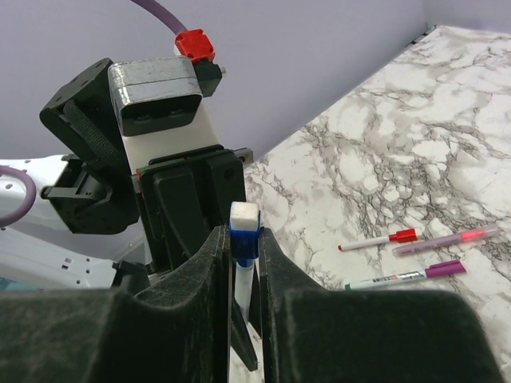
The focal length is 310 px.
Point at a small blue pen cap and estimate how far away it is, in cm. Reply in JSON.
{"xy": [245, 215], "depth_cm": 12.7}
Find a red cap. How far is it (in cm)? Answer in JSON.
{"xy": [410, 234], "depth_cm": 40.7}
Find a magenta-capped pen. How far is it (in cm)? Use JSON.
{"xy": [449, 267], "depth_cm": 35.9}
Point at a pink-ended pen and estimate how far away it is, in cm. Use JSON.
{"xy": [476, 234], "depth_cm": 36.7}
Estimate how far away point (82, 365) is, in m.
0.03
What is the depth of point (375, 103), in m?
0.62
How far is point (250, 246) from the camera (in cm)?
13.4
